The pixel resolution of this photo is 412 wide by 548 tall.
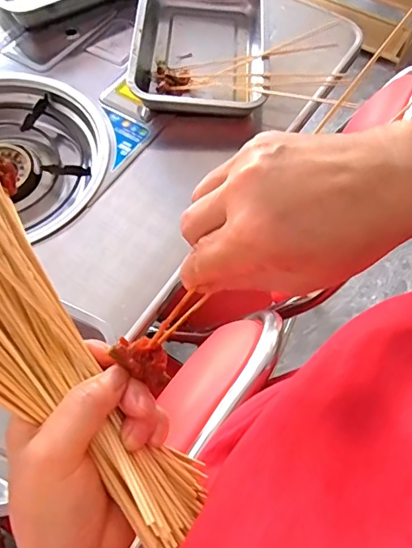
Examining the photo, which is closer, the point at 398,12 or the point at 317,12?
the point at 317,12

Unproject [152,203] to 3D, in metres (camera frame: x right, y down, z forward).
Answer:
(-0.078, -0.103, 0.688)

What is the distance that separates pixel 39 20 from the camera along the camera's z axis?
32.33 inches

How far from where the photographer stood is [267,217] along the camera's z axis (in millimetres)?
197

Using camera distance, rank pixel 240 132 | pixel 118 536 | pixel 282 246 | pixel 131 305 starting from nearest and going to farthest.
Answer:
1. pixel 282 246
2. pixel 118 536
3. pixel 131 305
4. pixel 240 132

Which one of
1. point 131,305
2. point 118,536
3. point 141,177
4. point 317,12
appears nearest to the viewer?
point 118,536

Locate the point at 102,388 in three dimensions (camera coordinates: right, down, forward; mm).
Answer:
(-53, 58, 238)

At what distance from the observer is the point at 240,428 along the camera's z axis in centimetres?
34.3

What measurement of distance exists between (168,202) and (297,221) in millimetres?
513

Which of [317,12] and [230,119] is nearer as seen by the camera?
[230,119]

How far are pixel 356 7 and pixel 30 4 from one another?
150.1cm

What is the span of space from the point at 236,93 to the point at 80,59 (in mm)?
275

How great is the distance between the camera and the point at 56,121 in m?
0.78

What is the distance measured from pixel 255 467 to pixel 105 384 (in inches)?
3.36

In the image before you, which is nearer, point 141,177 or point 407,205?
point 407,205

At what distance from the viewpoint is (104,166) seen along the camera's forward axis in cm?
70.7

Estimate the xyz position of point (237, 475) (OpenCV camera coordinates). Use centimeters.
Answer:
(1.6, 10.0, 23.1)

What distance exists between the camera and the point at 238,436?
1.114 feet

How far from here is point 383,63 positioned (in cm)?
183.5

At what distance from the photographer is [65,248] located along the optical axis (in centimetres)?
61.4

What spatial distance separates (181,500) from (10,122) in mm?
700

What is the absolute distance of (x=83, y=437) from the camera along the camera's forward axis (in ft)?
0.74

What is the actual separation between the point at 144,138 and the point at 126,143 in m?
0.03
